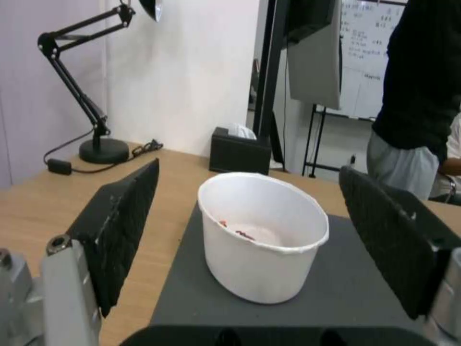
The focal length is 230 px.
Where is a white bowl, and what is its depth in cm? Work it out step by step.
Position in the image: (264, 269)
Endpoints: (198, 204), (310, 265)
Size in the image = sqrt((310 - 198)**2 + (265 - 204)**2) = 128 px
Actual size ~ 18.1 cm
Distance from the camera = focal length * actual size / size in the image = 230 * 18.1 / 128 = 32.5 cm
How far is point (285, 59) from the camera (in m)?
2.620
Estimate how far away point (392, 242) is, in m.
0.093
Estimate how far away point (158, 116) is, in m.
0.850
